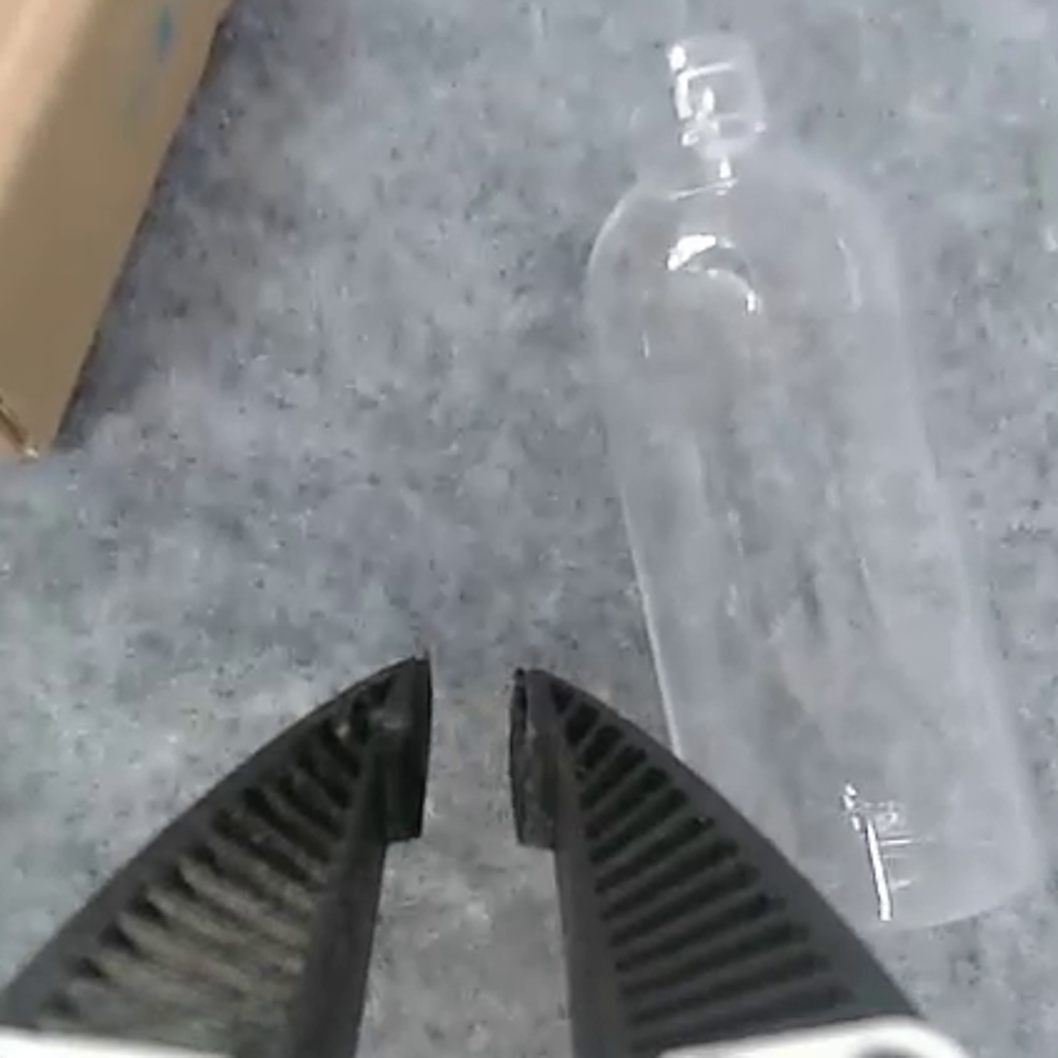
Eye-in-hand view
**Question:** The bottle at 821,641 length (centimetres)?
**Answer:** around 14.0 cm

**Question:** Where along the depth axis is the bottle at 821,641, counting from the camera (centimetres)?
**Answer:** around 17.0 cm

